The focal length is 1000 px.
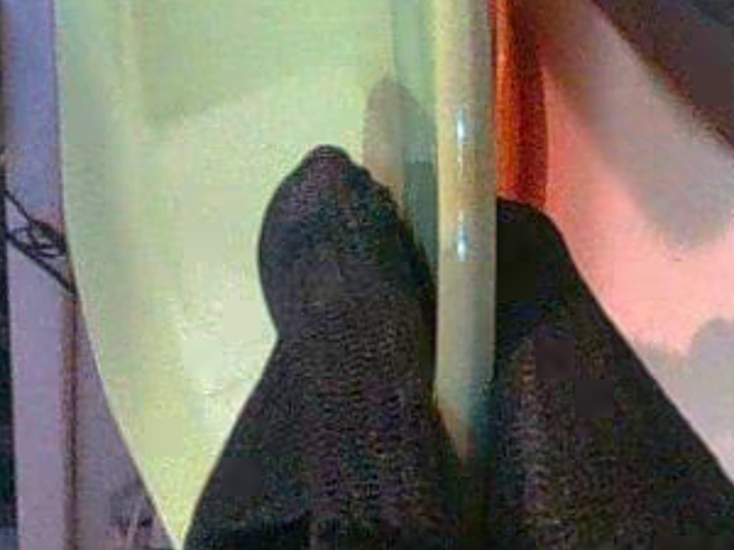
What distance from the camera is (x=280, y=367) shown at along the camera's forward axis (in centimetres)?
7.1

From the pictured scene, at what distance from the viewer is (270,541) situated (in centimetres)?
6.3

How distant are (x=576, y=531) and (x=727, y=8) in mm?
164

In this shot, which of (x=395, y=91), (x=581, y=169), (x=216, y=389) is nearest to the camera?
(x=395, y=91)

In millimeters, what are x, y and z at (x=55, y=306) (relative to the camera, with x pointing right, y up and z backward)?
(-200, -21, -627)

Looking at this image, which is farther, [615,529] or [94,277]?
[94,277]

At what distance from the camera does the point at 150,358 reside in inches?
8.42

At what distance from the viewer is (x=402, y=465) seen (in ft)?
0.208

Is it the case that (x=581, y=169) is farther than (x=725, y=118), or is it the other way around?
(x=581, y=169)

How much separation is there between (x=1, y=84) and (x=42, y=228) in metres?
0.090

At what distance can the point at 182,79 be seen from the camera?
0.187 m

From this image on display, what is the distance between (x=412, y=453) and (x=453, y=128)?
0.022m

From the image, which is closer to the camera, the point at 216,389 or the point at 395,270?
the point at 395,270

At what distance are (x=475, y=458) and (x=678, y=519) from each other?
0.014 metres

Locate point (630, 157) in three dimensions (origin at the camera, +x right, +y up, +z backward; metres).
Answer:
(0.064, 0.029, -0.241)

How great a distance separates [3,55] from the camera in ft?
1.728

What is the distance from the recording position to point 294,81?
14.8 centimetres

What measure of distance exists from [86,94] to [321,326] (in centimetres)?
17.2

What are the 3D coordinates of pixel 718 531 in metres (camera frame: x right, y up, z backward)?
(0.022, -0.016, -0.063)

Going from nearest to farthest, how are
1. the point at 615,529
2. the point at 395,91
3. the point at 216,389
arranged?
1. the point at 615,529
2. the point at 395,91
3. the point at 216,389

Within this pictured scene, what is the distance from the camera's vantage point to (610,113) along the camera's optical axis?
0.843ft

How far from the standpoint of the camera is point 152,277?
212 mm
